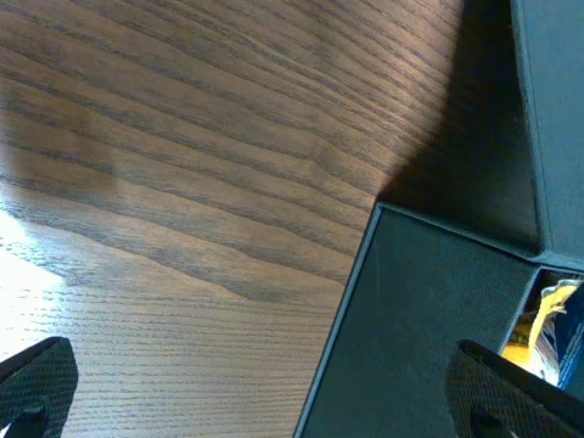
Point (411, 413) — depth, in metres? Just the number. 0.176
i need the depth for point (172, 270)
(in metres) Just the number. 0.163
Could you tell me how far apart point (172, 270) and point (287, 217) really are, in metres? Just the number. 0.057
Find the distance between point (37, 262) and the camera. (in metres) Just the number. 0.136
